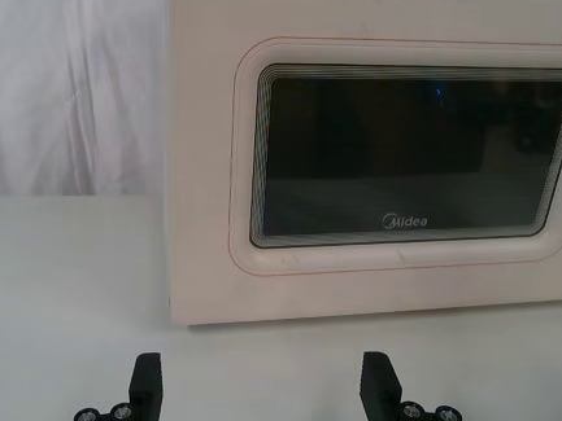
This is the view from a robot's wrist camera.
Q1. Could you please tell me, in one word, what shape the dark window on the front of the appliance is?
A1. Rectangular

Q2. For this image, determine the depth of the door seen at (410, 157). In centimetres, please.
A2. ~35.6 cm

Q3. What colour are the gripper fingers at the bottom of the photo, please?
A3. The gripper fingers are black.

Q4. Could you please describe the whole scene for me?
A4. A pale appliance with a dark front window and a Midea logo, which looks like a microwave, sits on a white surface. Light, wrinkled fabric hangs in the background on the left. Two black gripper fingers are visible along the bottom edge of the photo.

